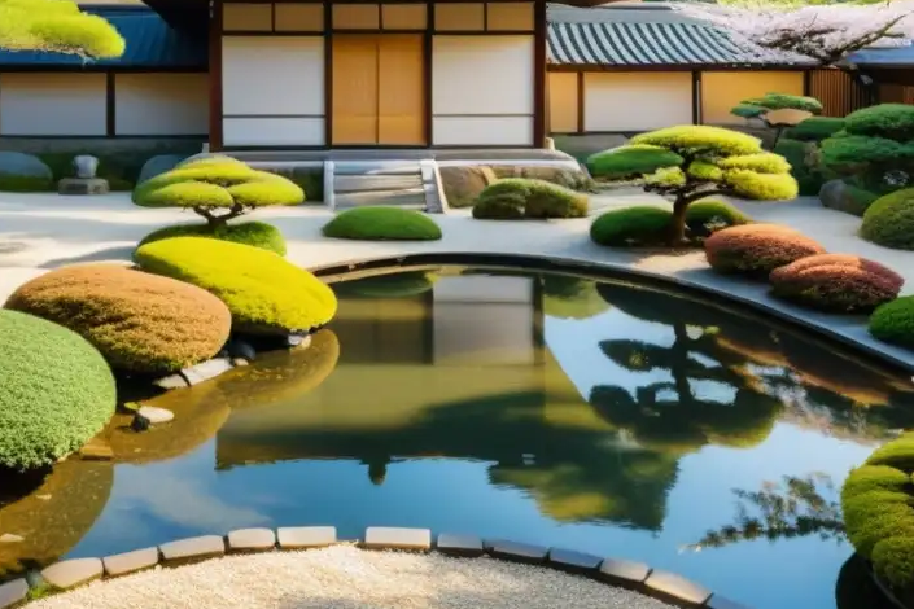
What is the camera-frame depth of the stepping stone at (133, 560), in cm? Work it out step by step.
Opposite edges: (103, 568), (158, 556)
True span across the view ≈ 24.0 cm
Apparent span = √((158 − 103)² + (568 − 556)²) = 56 px
Focal length ≈ 1070 px
Distance from the camera = focal length × true span ÷ apparent span = 1070 × 24.0 ÷ 56 = 458.6 cm
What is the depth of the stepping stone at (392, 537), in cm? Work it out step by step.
Opposite edges: (363, 537), (431, 540)
True span across the view ≈ 30.4 cm
Apparent span = √((431 − 363)² + (540 − 537)²) = 68 px
Distance from the camera = focal length × true span ÷ apparent span = 1070 × 30.4 ÷ 68 = 478.4 cm
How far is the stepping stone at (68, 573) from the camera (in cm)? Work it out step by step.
Opposite edges: (42, 580), (103, 563)
True span across the view ≈ 26.3 cm
Apparent span = √((103 − 42)² + (580 − 563)²) = 63 px
Distance from the camera = focal length × true span ÷ apparent span = 1070 × 26.3 ÷ 63 = 446.7 cm
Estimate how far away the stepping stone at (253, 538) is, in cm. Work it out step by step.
Opposite edges: (226, 541), (275, 538)
True span across the view ≈ 22.0 cm
Apparent span = √((275 − 226)² + (541 − 538)²) = 49 px
Distance from the camera = focal length × true span ÷ apparent span = 1070 × 22.0 ÷ 49 = 480.4 cm
